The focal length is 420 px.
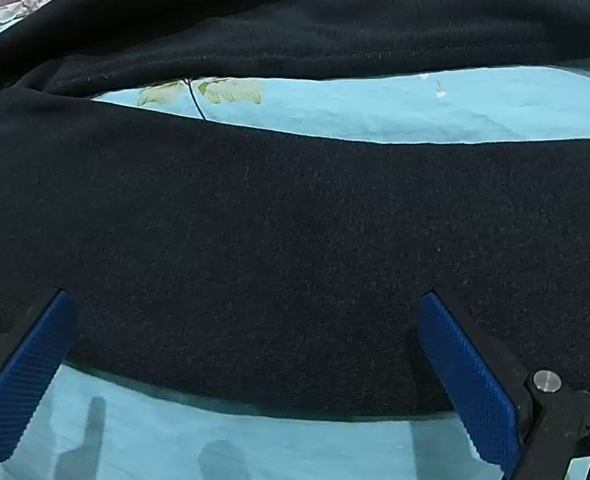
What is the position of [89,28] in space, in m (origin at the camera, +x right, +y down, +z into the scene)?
(-0.153, -0.155, 0.258)

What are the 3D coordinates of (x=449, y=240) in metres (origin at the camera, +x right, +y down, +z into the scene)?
(0.057, 0.002, 0.150)

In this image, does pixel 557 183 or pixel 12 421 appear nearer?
pixel 12 421

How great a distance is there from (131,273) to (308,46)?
172 mm

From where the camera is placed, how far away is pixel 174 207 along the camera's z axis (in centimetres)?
18.0

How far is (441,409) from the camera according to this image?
0.397ft

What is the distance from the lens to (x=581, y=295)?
0.409 feet

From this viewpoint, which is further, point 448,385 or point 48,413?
point 48,413

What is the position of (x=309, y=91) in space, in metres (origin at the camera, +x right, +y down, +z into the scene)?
(0.009, -0.080, 0.219)

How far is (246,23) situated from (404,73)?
121 mm

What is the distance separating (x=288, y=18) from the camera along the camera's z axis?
0.27 metres

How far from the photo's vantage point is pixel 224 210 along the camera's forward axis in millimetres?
176

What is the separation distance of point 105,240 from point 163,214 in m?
0.03

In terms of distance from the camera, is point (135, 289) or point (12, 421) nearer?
point (12, 421)

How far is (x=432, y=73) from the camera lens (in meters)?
0.22

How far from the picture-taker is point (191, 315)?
0.15 meters

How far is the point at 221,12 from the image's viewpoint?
0.28m

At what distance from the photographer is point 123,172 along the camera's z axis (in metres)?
0.20

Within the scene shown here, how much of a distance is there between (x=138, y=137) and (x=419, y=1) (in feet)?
0.65

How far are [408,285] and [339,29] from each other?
18.7 centimetres

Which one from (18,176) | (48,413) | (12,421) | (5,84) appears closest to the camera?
(12,421)

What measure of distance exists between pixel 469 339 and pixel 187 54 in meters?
0.24

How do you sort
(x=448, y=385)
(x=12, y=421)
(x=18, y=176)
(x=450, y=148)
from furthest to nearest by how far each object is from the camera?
1. (x=18, y=176)
2. (x=450, y=148)
3. (x=448, y=385)
4. (x=12, y=421)
